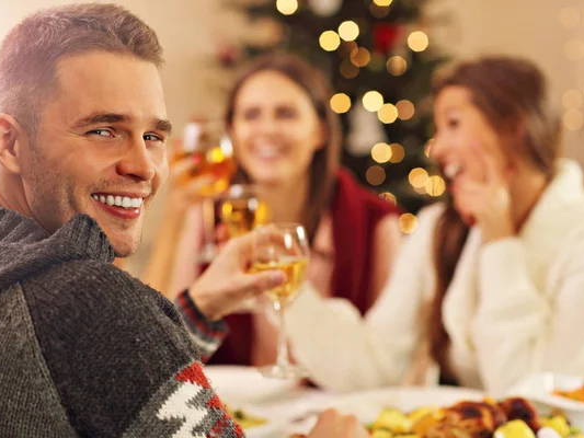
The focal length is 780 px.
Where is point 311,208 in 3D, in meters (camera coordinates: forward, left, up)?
(2.46, -0.06, 0.03)

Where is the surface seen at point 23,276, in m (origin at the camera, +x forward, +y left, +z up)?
(0.58, 0.20, -0.04)

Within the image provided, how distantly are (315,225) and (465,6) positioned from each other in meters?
4.01

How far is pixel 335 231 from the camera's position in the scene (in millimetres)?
2439

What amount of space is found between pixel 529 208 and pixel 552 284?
0.86 ft

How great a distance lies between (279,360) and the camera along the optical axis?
1175mm

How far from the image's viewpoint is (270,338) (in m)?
2.21

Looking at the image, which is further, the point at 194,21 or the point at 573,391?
the point at 194,21

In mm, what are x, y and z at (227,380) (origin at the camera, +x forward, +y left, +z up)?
(1447, 121, -302)

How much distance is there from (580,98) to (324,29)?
216cm

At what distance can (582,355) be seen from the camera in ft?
4.91

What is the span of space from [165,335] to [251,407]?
705 millimetres

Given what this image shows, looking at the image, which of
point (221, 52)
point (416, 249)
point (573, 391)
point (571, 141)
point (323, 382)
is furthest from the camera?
point (571, 141)

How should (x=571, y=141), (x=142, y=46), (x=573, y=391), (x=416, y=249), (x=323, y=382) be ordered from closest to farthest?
(x=142, y=46)
(x=573, y=391)
(x=323, y=382)
(x=416, y=249)
(x=571, y=141)

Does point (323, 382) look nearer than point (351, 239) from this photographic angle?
Yes

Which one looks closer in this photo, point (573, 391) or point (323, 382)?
point (573, 391)

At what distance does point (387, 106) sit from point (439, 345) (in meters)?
2.75

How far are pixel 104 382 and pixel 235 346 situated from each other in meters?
1.72

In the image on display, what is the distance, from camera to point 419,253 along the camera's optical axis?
6.81 feet

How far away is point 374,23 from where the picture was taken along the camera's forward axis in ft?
14.3

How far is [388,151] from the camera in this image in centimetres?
446

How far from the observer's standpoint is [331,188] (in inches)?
98.6

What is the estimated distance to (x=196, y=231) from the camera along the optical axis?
2417 mm
